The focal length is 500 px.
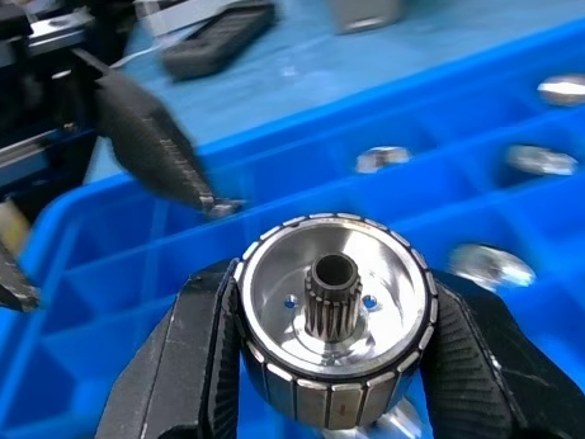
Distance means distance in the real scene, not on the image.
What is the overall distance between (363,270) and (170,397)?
1.68 inches

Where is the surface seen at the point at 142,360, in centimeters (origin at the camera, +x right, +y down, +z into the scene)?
(-2.1, 2.0, 6.9)

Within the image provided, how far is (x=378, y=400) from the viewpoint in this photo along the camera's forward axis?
80 millimetres

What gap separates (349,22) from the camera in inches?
21.85

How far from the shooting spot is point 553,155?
236 millimetres

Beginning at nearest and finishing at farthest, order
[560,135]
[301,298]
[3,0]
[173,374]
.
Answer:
[173,374]
[301,298]
[3,0]
[560,135]

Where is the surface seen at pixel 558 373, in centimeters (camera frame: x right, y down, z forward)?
(3.6, 2.1, 6.9)

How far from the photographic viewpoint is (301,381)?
76 millimetres

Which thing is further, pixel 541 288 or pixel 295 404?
pixel 541 288

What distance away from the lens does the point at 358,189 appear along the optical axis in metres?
0.248

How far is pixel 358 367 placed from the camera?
77mm

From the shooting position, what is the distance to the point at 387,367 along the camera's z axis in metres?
0.078

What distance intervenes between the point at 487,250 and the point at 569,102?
10.7cm

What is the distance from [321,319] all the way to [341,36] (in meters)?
0.527

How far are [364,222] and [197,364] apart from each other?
42 mm

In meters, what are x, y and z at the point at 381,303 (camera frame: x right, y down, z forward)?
(0.015, 0.015, 0.088)

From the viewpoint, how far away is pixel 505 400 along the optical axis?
6.3cm

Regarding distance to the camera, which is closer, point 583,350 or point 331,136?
point 583,350

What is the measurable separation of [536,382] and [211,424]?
4.2cm

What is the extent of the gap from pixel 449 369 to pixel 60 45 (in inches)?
5.76

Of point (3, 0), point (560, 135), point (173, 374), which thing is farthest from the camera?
point (560, 135)

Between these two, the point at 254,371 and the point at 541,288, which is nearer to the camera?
the point at 254,371

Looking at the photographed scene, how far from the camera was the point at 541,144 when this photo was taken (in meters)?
0.242
